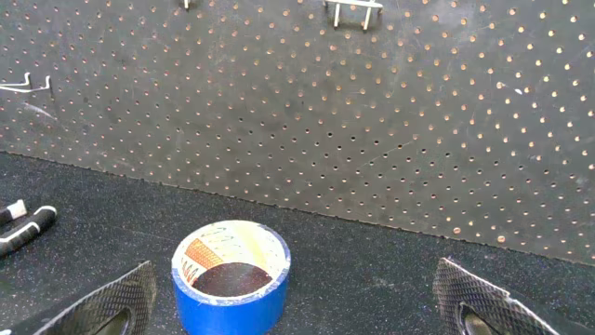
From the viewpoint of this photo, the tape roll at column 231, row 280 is 27.6cm away.
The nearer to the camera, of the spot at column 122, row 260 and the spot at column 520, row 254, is the spot at column 122, row 260.
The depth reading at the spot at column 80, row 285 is 25.9cm.
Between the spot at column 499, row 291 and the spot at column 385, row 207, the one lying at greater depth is the spot at column 385, row 207.
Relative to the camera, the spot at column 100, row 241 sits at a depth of 30.4cm.
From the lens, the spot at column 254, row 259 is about 28.6cm away.
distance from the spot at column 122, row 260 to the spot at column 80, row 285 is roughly 3.7cm
